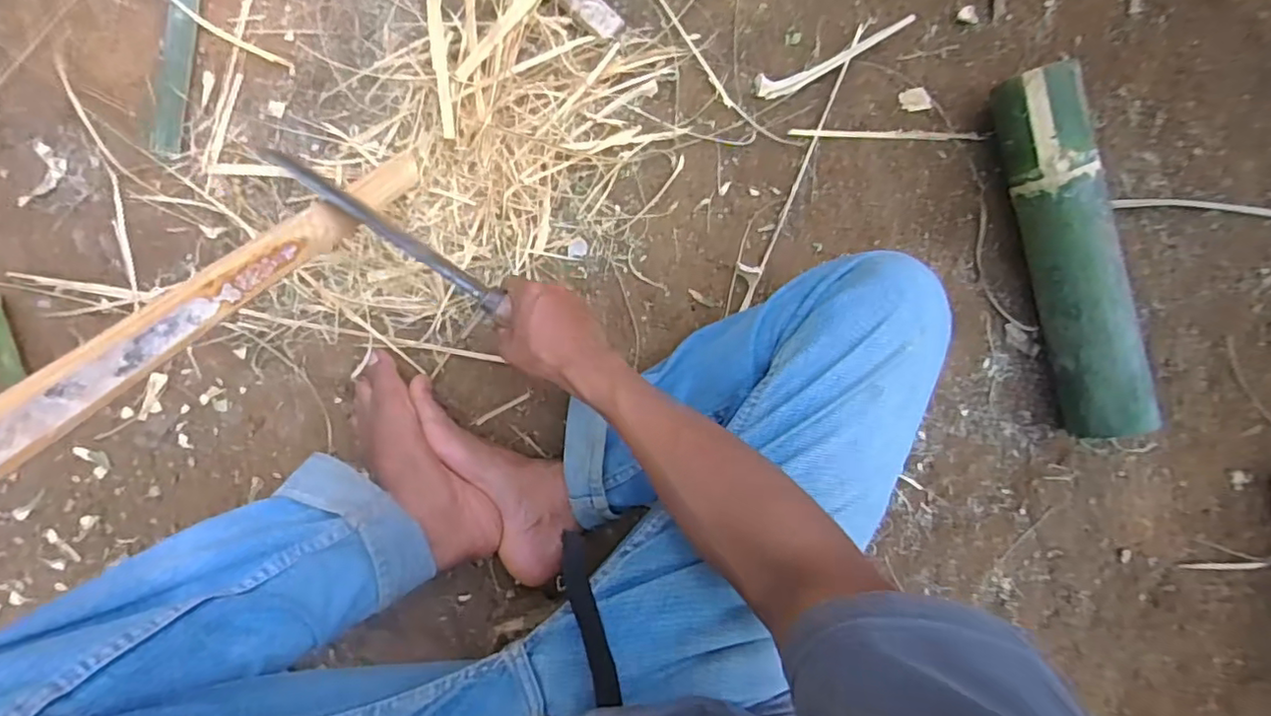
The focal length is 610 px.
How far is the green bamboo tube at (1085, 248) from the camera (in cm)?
62.7
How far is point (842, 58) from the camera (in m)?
0.653
